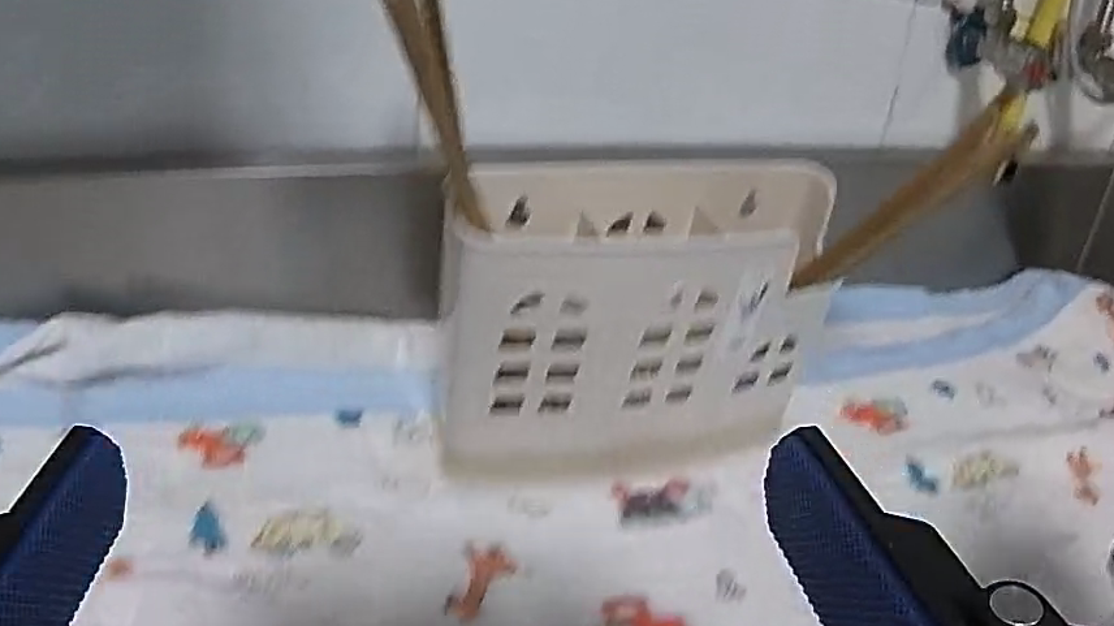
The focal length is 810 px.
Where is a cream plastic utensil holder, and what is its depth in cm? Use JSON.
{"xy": [627, 314], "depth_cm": 33.1}
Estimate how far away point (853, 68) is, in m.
0.476
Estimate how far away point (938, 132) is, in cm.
51.4
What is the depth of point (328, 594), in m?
0.313
